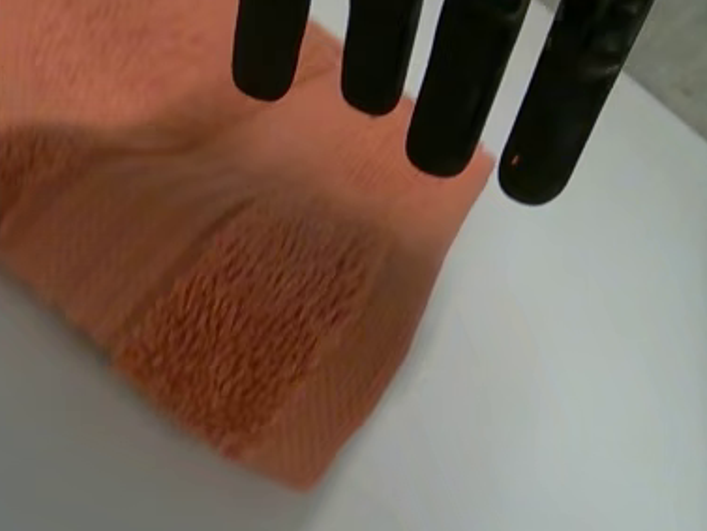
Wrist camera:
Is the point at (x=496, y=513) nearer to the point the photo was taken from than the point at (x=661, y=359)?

Yes.

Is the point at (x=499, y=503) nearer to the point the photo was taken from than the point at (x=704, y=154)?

Yes.

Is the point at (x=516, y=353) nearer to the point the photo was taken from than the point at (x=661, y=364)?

Yes.

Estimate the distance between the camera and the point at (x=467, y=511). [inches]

Approx. 7.2 inches.

